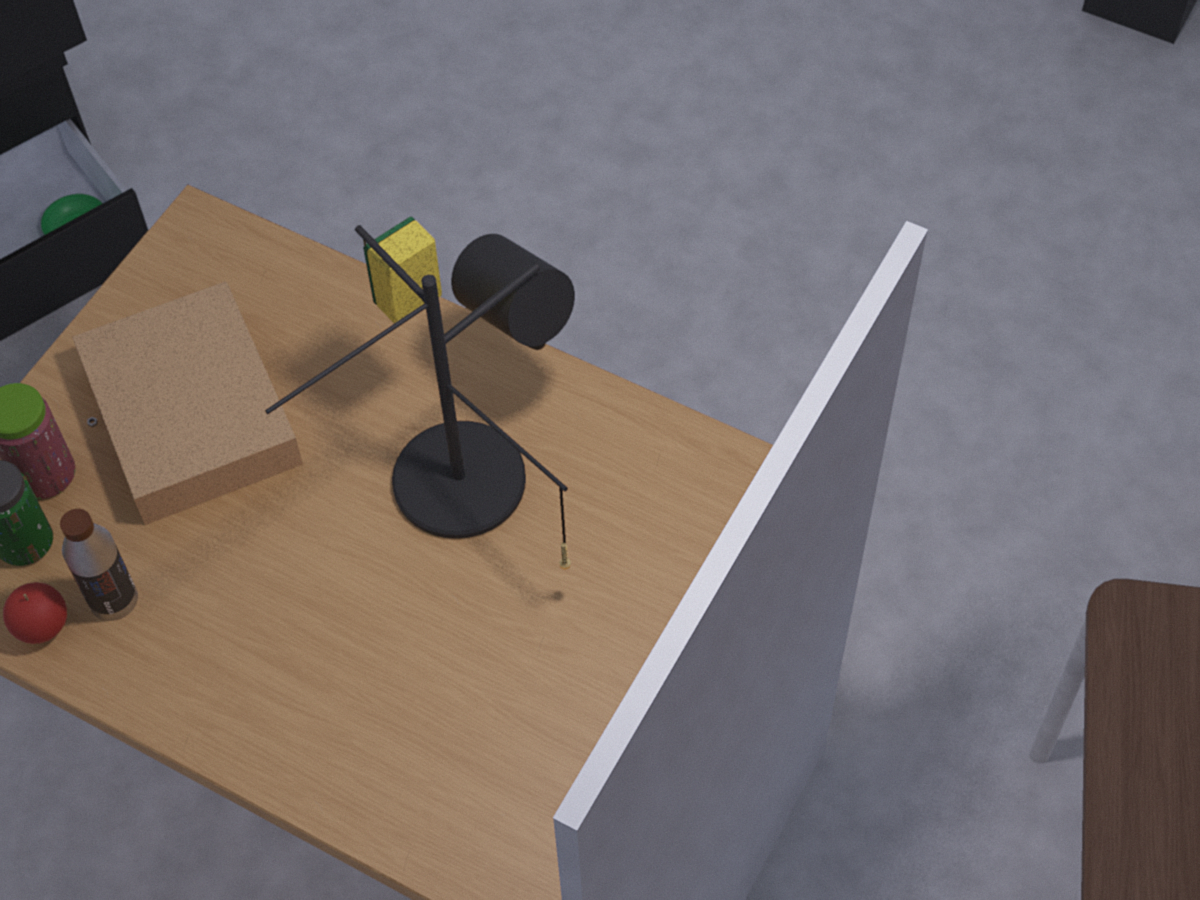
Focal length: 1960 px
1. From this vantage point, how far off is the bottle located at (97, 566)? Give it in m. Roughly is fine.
1.9
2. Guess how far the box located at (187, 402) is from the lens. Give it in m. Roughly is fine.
2.1
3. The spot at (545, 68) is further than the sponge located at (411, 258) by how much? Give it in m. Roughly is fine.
1.5
